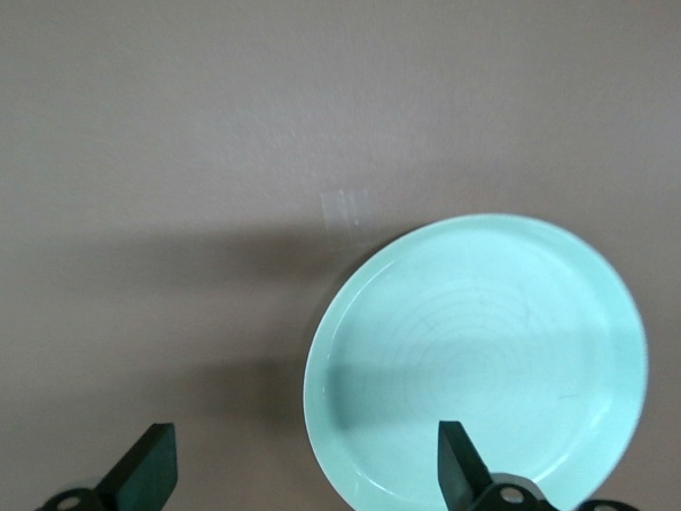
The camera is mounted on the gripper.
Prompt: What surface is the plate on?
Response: It is on a plain, smooth grey-brown surface.

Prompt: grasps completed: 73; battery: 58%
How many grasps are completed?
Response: 73 grasps have been completed.

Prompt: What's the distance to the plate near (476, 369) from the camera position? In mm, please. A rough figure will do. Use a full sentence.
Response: The z-distance from the camera to the plate near (476, 369) is 250 millimetres.

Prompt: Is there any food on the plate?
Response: No, it's empty

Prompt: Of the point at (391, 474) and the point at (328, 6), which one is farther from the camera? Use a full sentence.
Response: Of the point at (328, 6) and the point at (391, 474), the one farther from the camera is the point at (391, 474).

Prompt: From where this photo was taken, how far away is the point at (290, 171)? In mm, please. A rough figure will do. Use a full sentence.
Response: From the viewpoint of this photo, the point at (290, 171) is 226 millimetres away.

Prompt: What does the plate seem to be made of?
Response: Probably plastic

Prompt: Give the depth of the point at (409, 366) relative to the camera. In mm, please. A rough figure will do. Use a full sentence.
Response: As far as I can tell, the point at (409, 366) is 246 millimetres from the camera.

